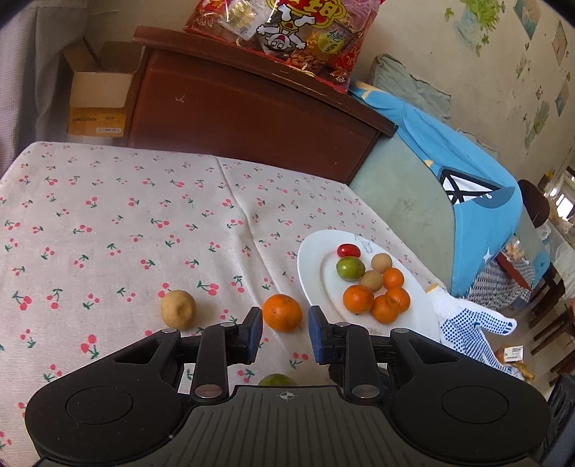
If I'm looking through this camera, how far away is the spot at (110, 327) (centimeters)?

roughly 14.5cm

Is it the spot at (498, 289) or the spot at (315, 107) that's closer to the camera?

the spot at (315, 107)

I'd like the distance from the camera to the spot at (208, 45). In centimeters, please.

roughly 25.9cm

